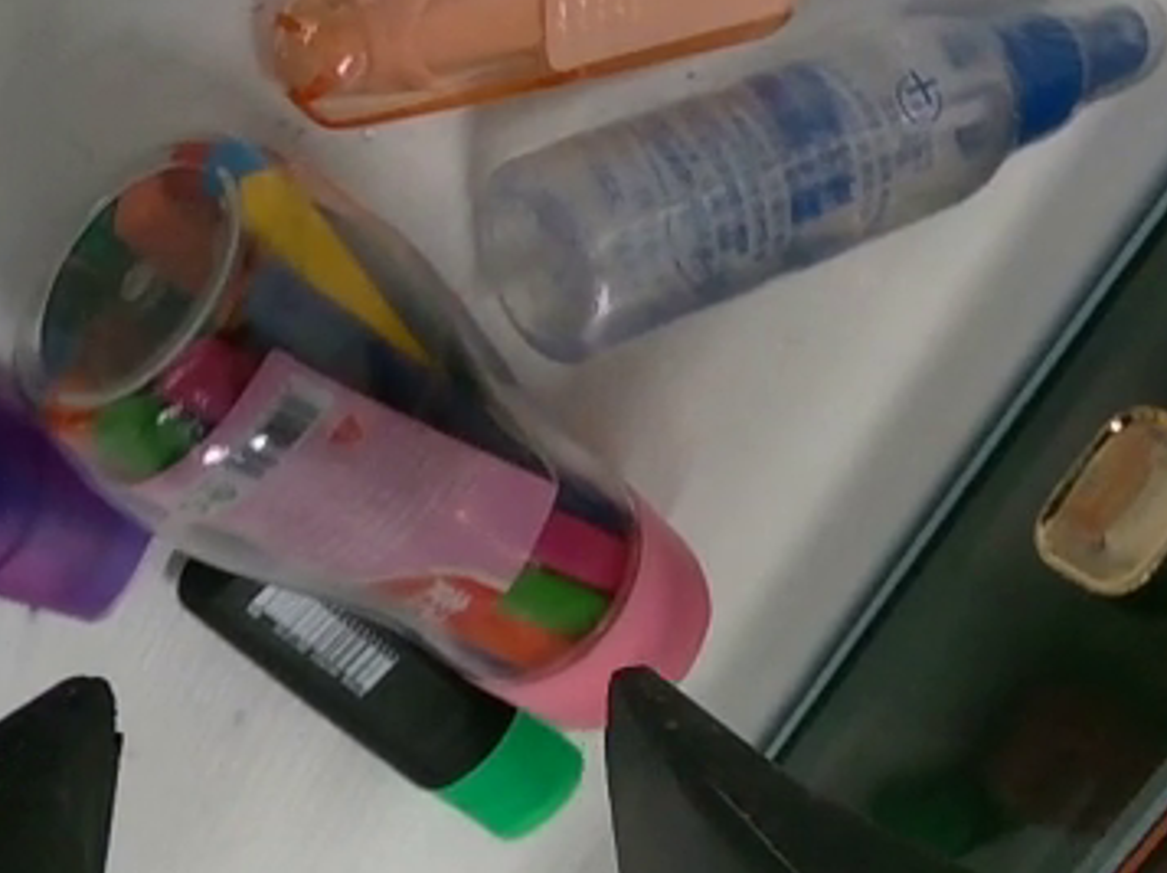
Slicing the image top to bottom at a point between the bottle at pixel (642,220) and the purple cap at pixel (17,531), would the bottle at pixel (642,220) be in the right or left half?
Answer: Right
Poking the purple cap at pixel (17,531) so it drifts away from the bottle at pixel (642,220): left or right side, as the camera sees it?
Answer: Right
Reading the image line by line, starting at the top like a page of text, which of the purple cap at pixel (17,531) or the bottle at pixel (642,220) comes earlier?
Answer: The bottle
